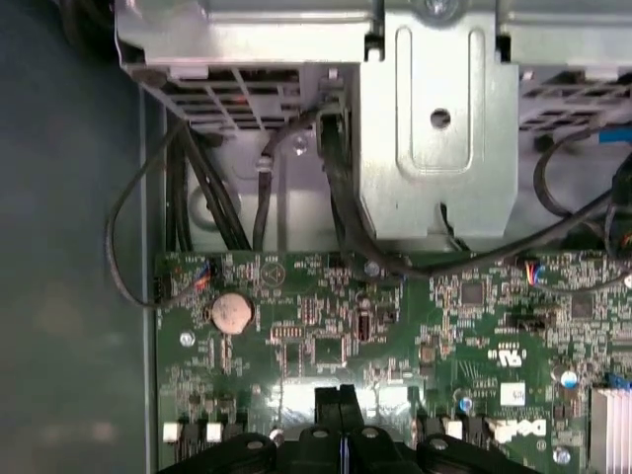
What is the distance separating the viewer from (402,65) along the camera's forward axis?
11.7 cm

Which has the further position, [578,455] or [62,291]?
[578,455]

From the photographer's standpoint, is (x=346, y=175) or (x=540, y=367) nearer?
(x=346, y=175)

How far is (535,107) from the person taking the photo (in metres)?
0.163

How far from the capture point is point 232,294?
194 millimetres

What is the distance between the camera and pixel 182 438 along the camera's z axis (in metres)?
0.191

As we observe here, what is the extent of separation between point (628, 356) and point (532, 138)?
12.6cm

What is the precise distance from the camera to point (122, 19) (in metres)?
0.115

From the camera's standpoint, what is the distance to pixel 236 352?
0.201m

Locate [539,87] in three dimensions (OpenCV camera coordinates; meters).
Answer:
(0.081, -0.055, 0.140)

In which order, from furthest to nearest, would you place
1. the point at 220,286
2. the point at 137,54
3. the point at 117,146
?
the point at 220,286 > the point at 117,146 > the point at 137,54

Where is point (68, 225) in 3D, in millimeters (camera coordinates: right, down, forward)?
(-84, -5, 133)

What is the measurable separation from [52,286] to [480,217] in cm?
13.6

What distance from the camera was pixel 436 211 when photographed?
118 mm

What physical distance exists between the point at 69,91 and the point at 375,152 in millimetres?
107

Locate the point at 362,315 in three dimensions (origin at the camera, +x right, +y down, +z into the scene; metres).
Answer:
(0.023, 0.036, 0.188)

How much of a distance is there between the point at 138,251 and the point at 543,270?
0.203 m

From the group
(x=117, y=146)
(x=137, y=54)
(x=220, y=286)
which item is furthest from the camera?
(x=220, y=286)

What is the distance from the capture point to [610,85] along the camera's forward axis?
13.8 centimetres

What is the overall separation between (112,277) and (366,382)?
0.431 feet

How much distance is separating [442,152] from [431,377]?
5.16 inches

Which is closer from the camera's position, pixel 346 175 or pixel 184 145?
pixel 346 175

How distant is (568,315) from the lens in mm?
202
